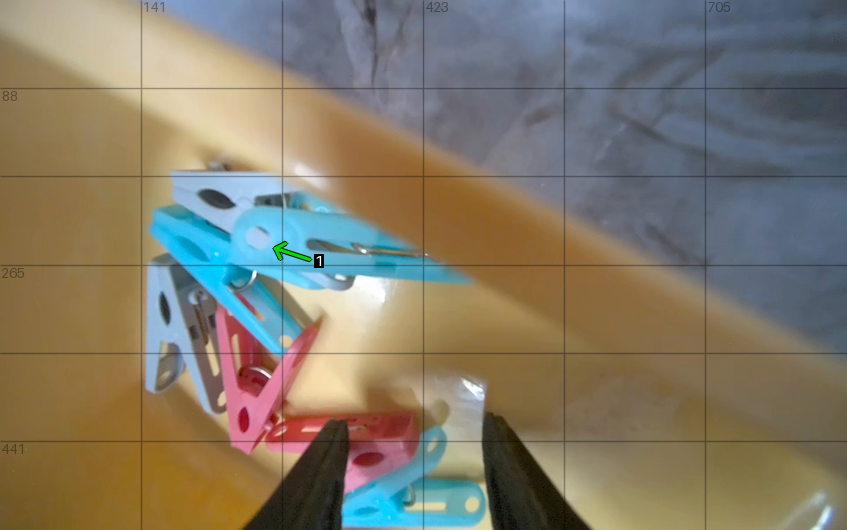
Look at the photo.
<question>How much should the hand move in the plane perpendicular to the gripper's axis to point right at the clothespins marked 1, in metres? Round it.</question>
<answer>0.03 meters left, 0.06 meters up</answer>
